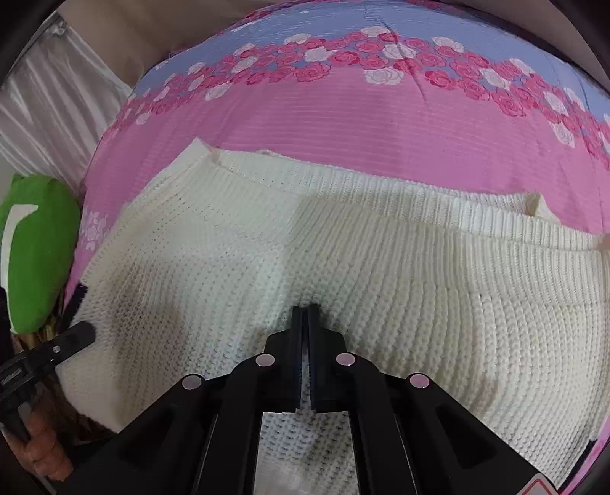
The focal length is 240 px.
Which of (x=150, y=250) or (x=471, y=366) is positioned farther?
(x=150, y=250)

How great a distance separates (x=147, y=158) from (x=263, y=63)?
0.619 ft

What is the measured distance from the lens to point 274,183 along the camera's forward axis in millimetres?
157

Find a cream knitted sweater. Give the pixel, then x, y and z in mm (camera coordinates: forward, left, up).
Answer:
(343,244), at (128, -20, 7)

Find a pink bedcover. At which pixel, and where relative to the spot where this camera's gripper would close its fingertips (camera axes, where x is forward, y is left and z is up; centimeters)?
(343,118), offset (3.1, -2.8, 14.4)

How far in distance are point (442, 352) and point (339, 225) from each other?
88 mm

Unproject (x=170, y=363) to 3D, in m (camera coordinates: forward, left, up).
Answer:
(0.121, 0.085, -0.067)

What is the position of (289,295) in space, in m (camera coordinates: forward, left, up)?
(0.123, 0.009, -0.020)

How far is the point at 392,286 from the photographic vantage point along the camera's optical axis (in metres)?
0.11

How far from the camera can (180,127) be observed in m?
0.23

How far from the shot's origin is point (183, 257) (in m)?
0.14

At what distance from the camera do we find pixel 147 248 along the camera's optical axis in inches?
5.75

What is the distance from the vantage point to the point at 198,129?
8.36 inches

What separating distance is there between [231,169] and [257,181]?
2.8cm

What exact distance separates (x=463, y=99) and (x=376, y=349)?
0.669 feet

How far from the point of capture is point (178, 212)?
0.16m

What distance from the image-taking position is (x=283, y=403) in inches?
2.57

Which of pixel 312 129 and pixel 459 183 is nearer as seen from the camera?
pixel 459 183

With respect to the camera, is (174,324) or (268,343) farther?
(174,324)
